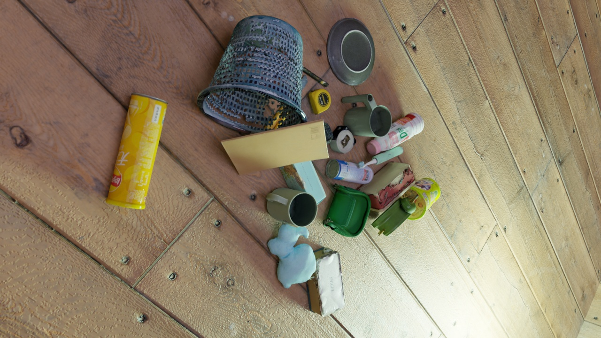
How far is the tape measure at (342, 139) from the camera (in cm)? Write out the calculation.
Opposite edges: (342, 125), (342, 153)
True span parallel to the image plane ≈ 7.5 cm
Span in the image = 153 − 125 = 28 px
Focal length ≈ 430 px
Distance = focal length × true span ÷ span in the image = 430 × 7.5 ÷ 28 = 115.2 cm
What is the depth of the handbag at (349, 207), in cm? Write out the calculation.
Opposite edges: (354, 189), (341, 234)
True span parallel to the image plane ≈ 12.8 cm
Span in the image = √((354 − 341)² + (234 − 189)²) = 47 px
Distance = focal length × true span ÷ span in the image = 430 × 12.8 ÷ 47 = 117.1 cm
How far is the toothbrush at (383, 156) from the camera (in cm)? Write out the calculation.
Opposite edges: (358, 167), (403, 148)
True span parallel to the image plane ≈ 13.8 cm
Span in the image = √((403 − 358)² + (167 − 148)²) = 49 px
Distance = focal length × true span ÷ span in the image = 430 × 13.8 ÷ 49 = 121.1 cm
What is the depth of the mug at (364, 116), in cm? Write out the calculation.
Opposite edges: (343, 117), (391, 117)
True span parallel to the image plane ≈ 12.8 cm
Span in the image = 391 − 343 = 48 px
Distance = focal length × true span ÷ span in the image = 430 × 12.8 ÷ 48 = 114.7 cm
